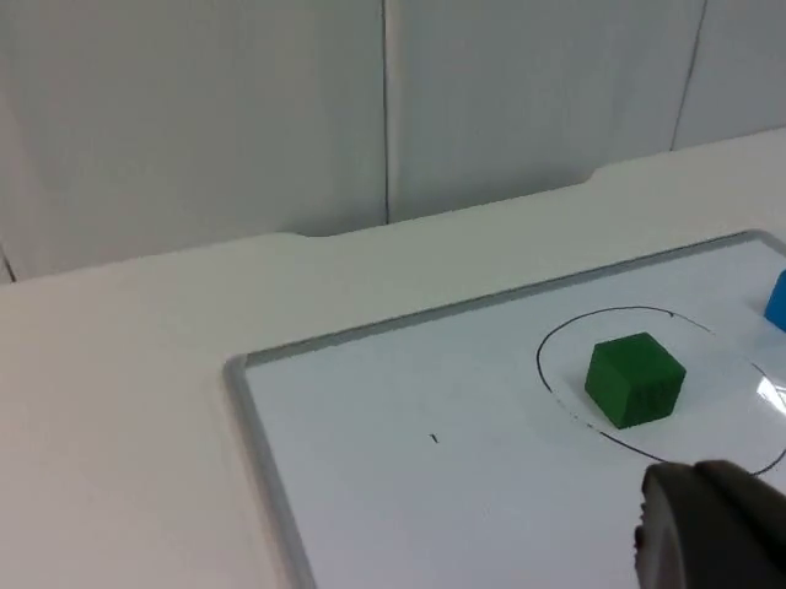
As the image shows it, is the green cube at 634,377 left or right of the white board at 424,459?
Right

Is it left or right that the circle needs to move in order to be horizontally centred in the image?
Left

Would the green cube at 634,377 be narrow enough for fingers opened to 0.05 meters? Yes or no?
No

